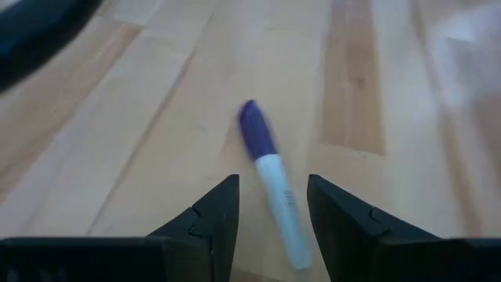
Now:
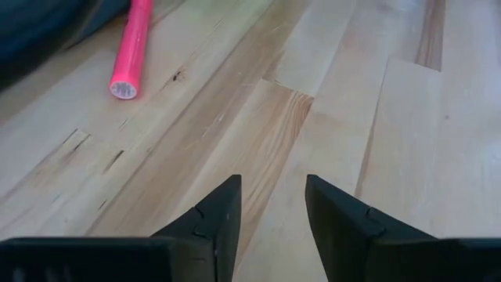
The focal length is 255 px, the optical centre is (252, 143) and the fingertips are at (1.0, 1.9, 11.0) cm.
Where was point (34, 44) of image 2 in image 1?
out of view
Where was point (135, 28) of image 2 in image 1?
out of view
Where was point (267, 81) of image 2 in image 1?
[102, 18]
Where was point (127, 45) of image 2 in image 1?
out of view
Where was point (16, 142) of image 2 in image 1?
out of view
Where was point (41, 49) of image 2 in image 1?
out of view
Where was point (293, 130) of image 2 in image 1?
[116, 53]
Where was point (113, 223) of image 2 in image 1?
out of view
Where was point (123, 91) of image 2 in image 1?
out of view
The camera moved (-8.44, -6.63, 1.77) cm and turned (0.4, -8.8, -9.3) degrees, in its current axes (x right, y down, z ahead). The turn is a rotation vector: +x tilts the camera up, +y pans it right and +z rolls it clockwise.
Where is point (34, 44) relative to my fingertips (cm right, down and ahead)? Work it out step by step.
Match in image 1: out of view, so can't triangulate
Depth: about 18.8 cm
Right of the camera: about -16.3 cm
Down from the camera: about -7.4 cm
From the fingertips = (right, down, depth) - fingertips = (-16.3, -7.4, 18.8) - (1.0, 1.9, 11.0) = (-17.3, -9.3, 7.8) cm
Between the fingers? no
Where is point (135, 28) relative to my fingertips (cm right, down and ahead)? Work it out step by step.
Match in image 1: out of view, so can't triangulate
Depth: about 20.4 cm
Right of the camera = (x - centre x) * depth / focal length = (135 - 252) * 20.4 / 255 = -9.4 cm
Down from the camera = (y - centre y) * depth / focal length = (28 - 143) * 20.4 / 255 = -9.2 cm
From the fingertips = (right, down, depth) - fingertips = (-9.4, -9.2, 20.4) - (1.0, 1.9, 11.0) = (-10.4, -11.1, 9.4) cm
Between the fingers? no
